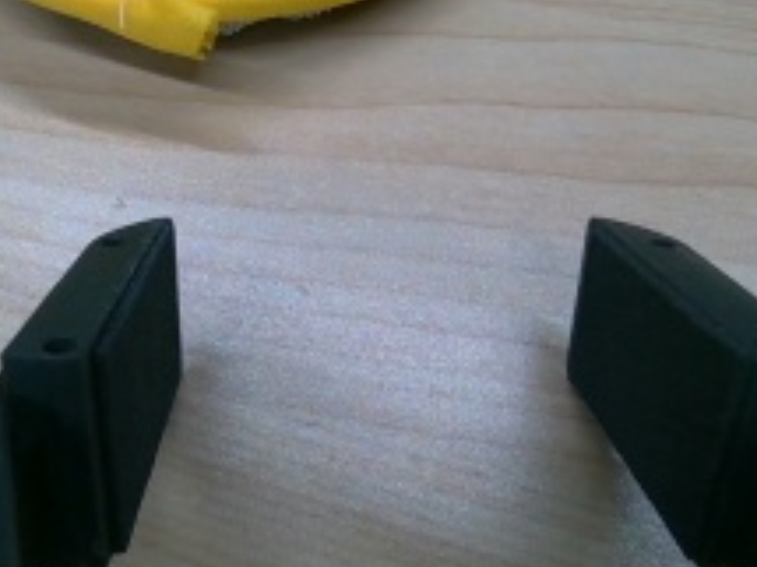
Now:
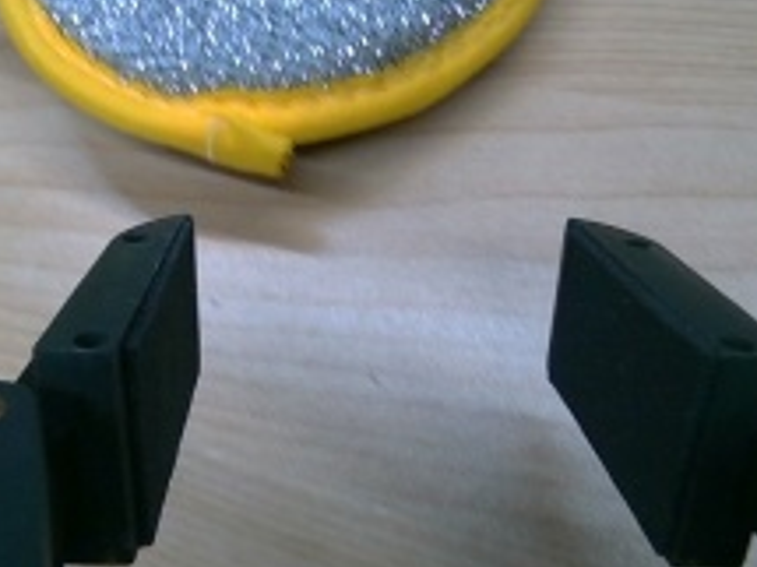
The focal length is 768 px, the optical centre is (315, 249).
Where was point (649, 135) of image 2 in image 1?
[603, 48]
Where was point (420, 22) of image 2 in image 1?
out of view
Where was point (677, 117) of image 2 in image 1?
[631, 32]
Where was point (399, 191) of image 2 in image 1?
[335, 92]
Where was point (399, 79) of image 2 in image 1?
out of view
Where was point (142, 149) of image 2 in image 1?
[41, 36]
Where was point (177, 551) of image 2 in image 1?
hidden
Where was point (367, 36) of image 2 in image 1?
out of view
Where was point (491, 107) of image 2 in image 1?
[436, 12]
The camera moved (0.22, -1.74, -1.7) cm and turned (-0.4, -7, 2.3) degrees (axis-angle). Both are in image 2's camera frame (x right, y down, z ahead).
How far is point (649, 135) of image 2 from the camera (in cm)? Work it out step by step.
Same point in image 1: (603, 48)
Lens distortion: small
Without the rotation = (603, 48) rotated by (0.4, 7, -2.3) degrees = (707, 17)
Shift in y = 17 - 135 = -118 px
Pixels from centre = 17 - 249 = -232 px
Depth = (focal length * move down - pixels from centre * move ahead) / shift = (768 * (-1.74) - (-232) * (-1.7)) / (-118) = (-1336.32 - 394.4) / (-118) = -1730.72 / (-118) = 14.7 cm
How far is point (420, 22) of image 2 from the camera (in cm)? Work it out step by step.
Same point in image 1: out of view, so can't triangulate
Depth by eye ≈ 13.5 cm
